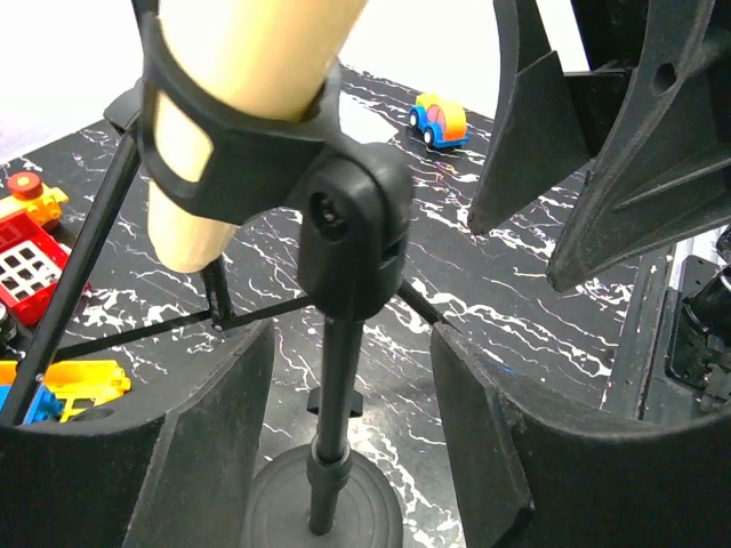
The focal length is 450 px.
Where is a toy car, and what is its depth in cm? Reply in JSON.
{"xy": [440, 119], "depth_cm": 62.4}
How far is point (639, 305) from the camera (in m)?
0.485
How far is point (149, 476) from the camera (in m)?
0.062
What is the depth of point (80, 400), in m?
0.354
